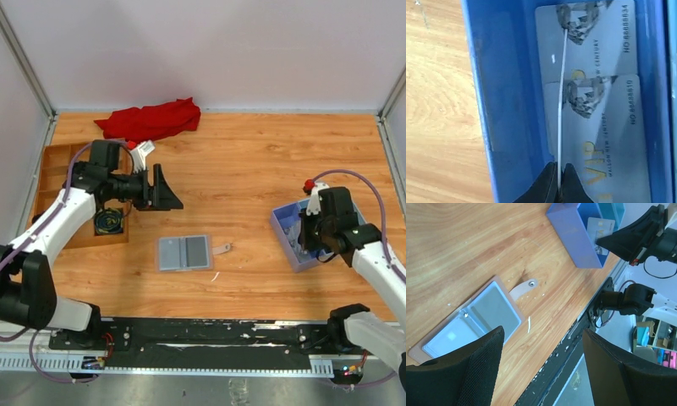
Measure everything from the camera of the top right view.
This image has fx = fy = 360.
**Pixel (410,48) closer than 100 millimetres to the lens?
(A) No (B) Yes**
A

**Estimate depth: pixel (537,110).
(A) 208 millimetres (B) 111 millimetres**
A

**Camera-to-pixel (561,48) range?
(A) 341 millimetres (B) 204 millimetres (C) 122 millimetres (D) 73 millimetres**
B

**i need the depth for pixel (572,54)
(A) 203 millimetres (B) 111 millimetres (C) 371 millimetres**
A

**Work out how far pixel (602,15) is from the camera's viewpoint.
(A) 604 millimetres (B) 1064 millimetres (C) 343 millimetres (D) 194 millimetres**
D

